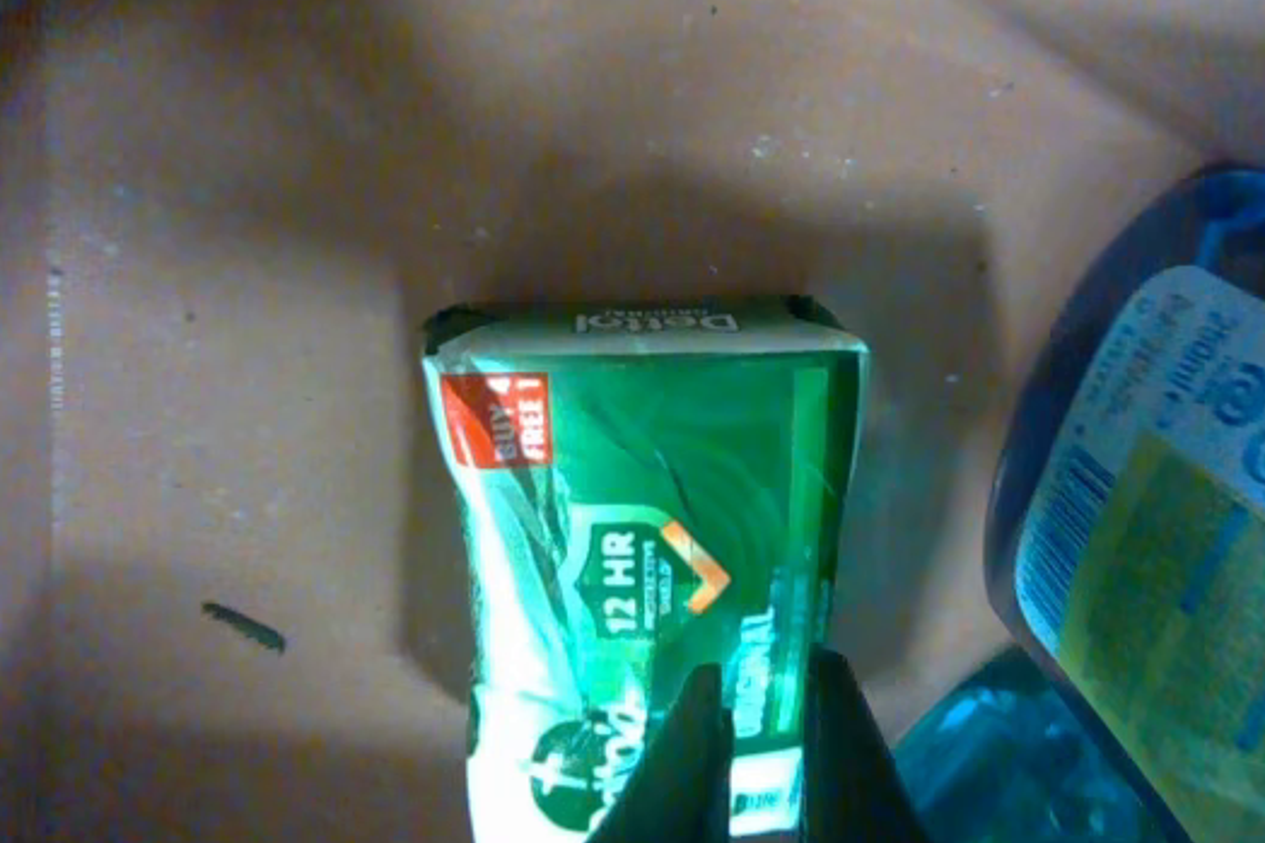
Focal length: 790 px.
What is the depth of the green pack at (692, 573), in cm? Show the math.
Real size ≈ 4.7 cm
Edge pixels: (473, 580), (833, 570)
Size in pixels = √((833 - 473)² + (580 - 570)²) = 360 px
Distance from the camera = focal length × real size / size in pixels = 790 × 4.7 / 360 = 10.3 cm
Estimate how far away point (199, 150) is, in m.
0.102
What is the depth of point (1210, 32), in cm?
11.2
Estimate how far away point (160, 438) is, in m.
0.117
